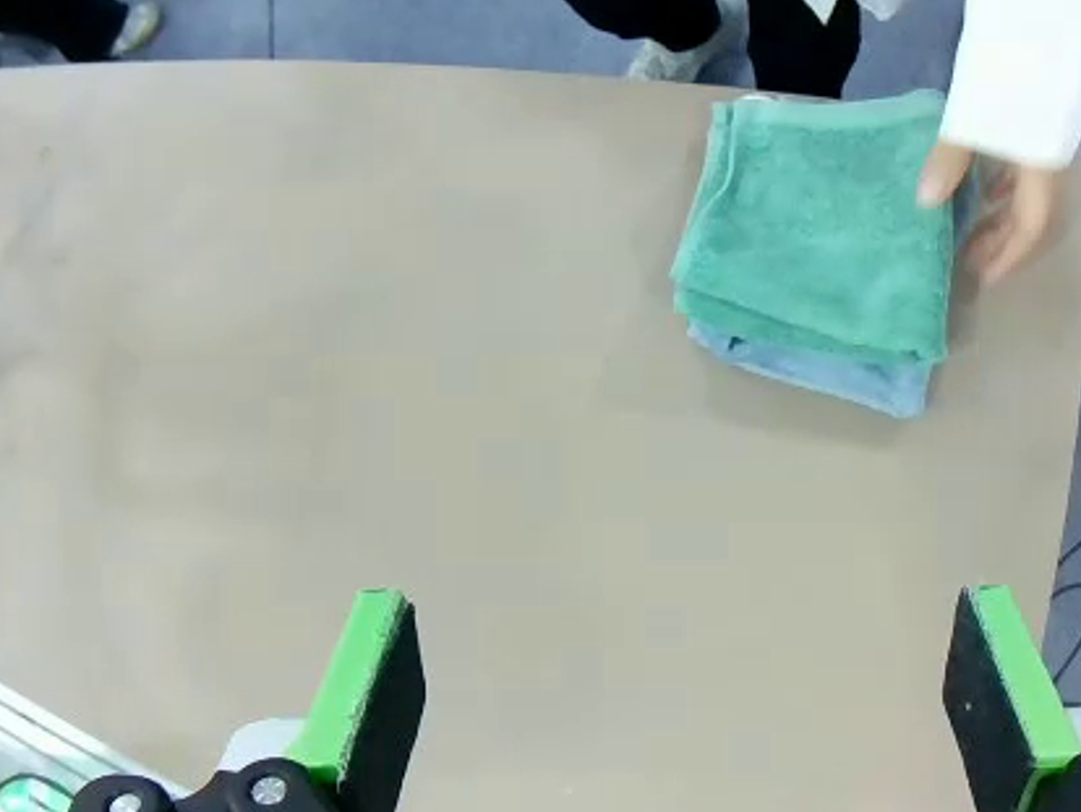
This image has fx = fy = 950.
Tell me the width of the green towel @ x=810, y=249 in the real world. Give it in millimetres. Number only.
159
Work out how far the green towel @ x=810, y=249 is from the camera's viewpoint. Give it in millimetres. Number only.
556
